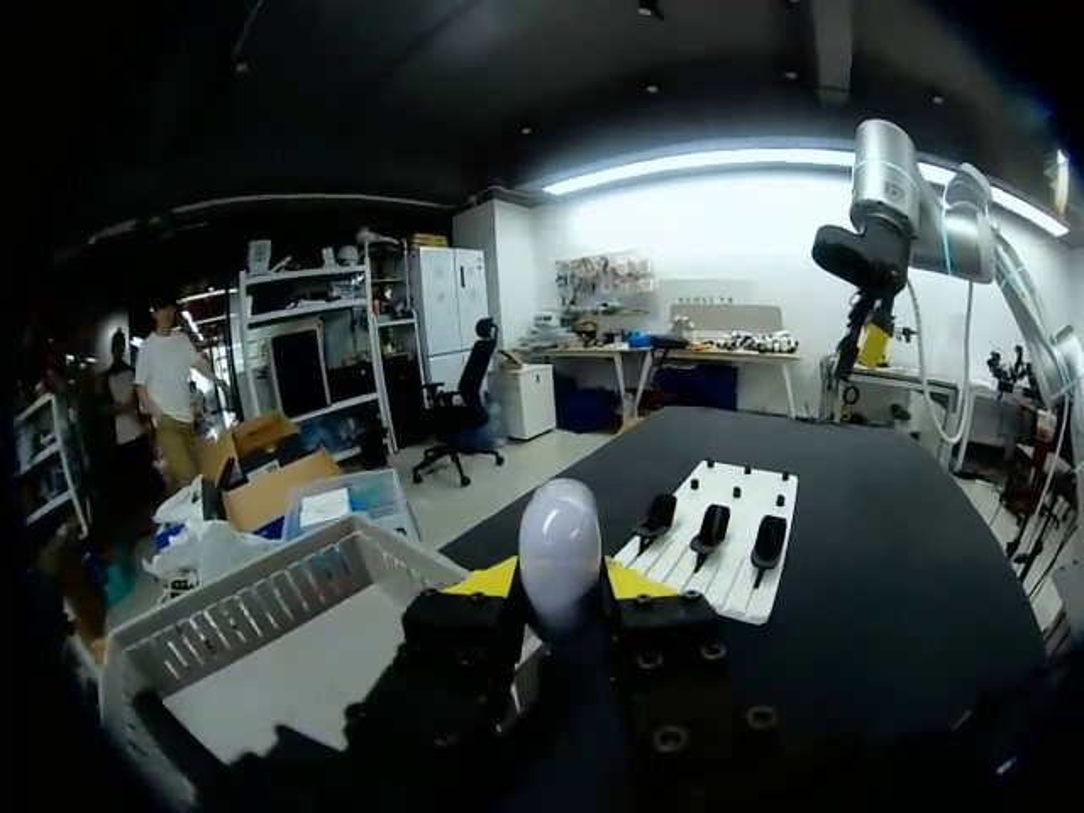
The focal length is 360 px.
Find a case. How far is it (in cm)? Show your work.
Position in the image: (563, 537)
Opposite edges: (519, 553), (602, 553)
Size in the image = 602 - 519 = 83 px
Actual size ≈ 2.2 cm
Distance = focal length × actual size / size in the image = 360 × 2.2 / 83 = 9.5 cm
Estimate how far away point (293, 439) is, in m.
0.75
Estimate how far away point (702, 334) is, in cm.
298.6
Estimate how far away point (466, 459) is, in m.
2.76
